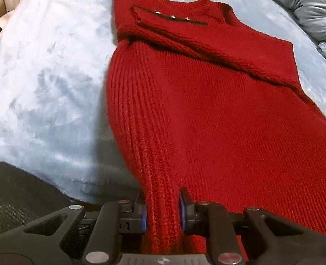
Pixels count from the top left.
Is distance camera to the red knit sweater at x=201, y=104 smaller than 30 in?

Yep.

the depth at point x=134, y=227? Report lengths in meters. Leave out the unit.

0.099

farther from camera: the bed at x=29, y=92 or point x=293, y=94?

point x=293, y=94

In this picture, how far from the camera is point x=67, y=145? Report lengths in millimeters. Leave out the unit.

254

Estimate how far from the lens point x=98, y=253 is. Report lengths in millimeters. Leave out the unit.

61

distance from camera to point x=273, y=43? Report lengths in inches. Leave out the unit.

18.8

